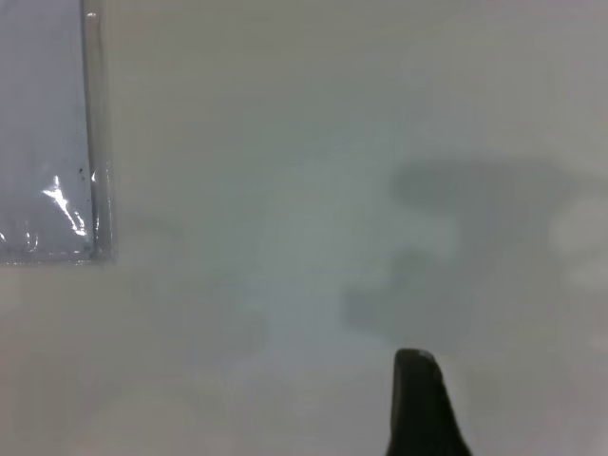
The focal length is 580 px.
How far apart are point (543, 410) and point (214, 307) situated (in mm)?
206

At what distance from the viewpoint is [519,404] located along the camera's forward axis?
1.132ft

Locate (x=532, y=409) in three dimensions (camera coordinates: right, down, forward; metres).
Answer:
(0.138, 0.105, 0.344)

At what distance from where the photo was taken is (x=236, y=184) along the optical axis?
354 mm

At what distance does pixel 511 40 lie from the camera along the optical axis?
33.6cm

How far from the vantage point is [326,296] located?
35.2cm

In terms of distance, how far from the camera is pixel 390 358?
0.35 m

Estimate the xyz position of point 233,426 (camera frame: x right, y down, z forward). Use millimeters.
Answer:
(-41, 120, 361)

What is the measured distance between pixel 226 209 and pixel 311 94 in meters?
0.09

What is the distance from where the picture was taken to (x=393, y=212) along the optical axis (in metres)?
0.35

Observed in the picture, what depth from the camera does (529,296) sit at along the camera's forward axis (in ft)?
1.12

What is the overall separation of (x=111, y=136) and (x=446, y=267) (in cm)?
22.0

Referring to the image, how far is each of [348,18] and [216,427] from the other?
26.1 centimetres

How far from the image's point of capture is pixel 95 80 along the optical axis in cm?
35.9

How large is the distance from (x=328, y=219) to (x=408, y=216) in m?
0.05

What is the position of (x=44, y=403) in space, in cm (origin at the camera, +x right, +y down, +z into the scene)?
(-16.2, 10.9, 37.1)

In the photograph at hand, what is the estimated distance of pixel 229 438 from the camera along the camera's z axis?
36.2cm

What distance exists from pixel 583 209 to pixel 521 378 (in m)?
0.10
